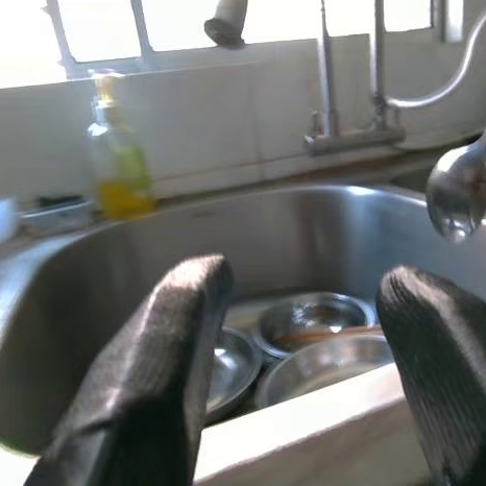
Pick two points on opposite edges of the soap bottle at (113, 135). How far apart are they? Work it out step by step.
Actual span ≈ 18.9 cm
Edges: (101, 74), (131, 218)
Span in pixels = √((131 - 101)² + (218 - 74)²) = 147 px
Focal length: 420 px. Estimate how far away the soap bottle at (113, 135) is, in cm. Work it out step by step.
Distance from the camera = focal length × actual span / span in pixels = 420 × 18.9 / 147 = 54.0 cm
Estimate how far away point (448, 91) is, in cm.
54.2
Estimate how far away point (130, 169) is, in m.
0.56
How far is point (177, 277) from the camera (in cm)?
8.1
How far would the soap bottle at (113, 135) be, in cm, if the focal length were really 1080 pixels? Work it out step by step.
Distance from the camera = focal length × actual span / span in pixels = 1080 × 18.9 / 147 = 138.9 cm
